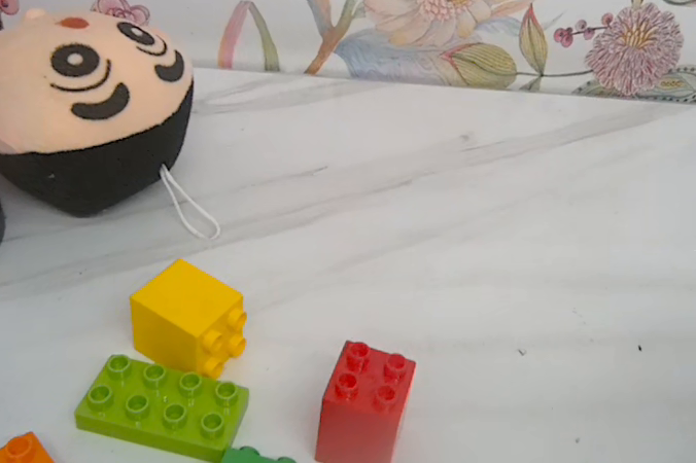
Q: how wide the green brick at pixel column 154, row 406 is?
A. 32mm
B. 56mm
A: A.
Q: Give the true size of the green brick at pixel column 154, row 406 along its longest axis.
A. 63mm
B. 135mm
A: A.
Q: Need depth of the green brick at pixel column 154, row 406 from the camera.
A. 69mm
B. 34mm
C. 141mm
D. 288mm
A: D.
